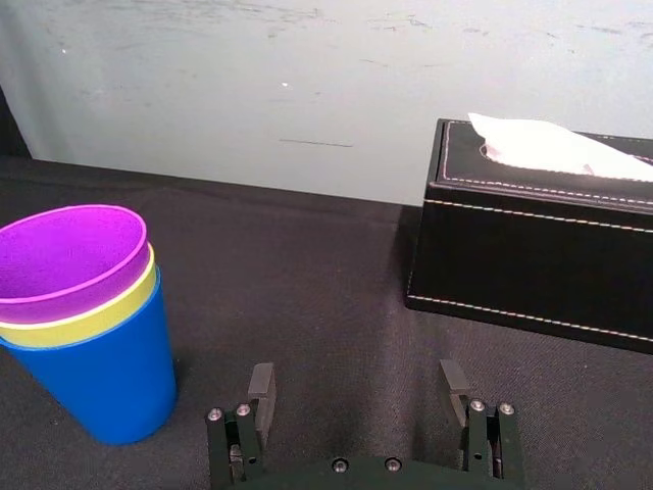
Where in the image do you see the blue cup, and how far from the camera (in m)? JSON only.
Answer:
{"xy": [97, 375], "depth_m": 0.156}

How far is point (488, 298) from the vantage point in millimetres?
257

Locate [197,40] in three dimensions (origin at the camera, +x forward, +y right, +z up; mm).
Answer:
(617, -206, 327)

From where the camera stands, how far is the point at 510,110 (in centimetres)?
56.1

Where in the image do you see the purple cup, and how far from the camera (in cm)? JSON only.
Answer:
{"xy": [69, 253], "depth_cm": 18.2}

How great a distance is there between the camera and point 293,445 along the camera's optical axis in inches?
7.81

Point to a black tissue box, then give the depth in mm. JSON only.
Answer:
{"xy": [536, 261], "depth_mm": 234}

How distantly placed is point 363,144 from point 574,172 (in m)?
0.43

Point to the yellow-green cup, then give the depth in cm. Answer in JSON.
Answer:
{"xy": [77, 323], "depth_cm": 13.9}

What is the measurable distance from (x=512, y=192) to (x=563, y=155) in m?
0.06

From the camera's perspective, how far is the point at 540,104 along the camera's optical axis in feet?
1.80

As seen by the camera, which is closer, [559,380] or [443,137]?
[559,380]

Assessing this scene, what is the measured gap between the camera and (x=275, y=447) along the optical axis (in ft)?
0.65

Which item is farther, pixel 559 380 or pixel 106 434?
pixel 559 380

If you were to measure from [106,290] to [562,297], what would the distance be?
0.798 feet

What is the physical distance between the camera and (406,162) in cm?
64.3

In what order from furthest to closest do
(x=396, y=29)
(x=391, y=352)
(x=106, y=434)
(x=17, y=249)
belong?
(x=396, y=29) → (x=391, y=352) → (x=106, y=434) → (x=17, y=249)

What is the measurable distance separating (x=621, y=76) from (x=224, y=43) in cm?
55.0

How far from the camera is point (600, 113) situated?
0.54 m

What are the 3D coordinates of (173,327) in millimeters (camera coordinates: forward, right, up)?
(263, -103, -50)

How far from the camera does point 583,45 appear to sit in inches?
19.58
